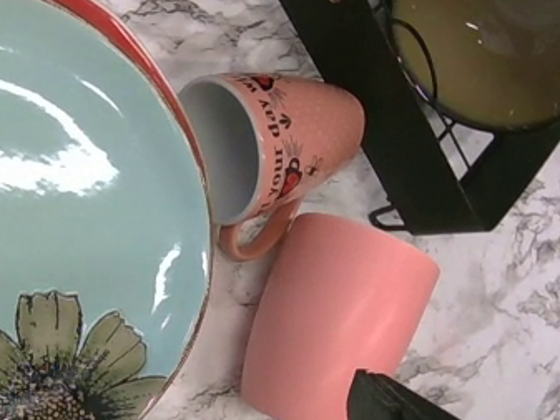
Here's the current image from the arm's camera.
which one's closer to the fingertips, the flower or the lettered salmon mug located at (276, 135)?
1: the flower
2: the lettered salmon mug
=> 1
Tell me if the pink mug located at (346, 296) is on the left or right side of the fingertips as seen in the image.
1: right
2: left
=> 1
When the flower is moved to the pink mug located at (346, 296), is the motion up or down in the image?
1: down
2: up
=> 2
